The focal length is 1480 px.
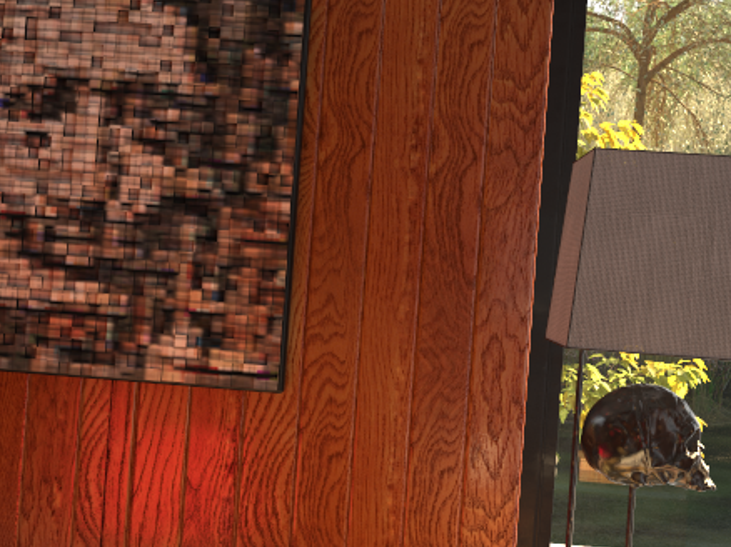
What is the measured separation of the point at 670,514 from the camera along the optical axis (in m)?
3.23

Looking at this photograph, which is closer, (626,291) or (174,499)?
(626,291)

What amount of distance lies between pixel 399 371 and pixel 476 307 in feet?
0.69

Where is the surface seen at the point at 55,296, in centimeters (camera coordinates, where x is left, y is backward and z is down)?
(66, -312, 5)

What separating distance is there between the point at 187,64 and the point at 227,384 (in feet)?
2.25

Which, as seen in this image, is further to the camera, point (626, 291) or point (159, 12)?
point (159, 12)

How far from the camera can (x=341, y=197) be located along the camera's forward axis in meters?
3.17

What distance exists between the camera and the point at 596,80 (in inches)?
127

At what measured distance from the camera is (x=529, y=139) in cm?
316

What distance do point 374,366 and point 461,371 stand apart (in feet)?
0.60

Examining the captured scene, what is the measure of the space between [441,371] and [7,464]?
0.96 m

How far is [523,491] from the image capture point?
3.22 meters

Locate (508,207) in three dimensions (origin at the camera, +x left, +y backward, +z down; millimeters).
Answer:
(-300, -3159, -140)

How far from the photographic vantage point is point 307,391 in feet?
10.4

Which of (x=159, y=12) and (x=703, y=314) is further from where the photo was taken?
(x=159, y=12)

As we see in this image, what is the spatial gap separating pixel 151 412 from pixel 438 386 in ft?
2.03

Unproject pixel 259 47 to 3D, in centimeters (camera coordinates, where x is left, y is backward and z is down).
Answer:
(22, -310, -48)

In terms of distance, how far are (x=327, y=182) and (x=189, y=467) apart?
683 millimetres

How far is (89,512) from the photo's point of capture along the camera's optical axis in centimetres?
318

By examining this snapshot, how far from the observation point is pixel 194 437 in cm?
318

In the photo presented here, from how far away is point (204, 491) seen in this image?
3.18m
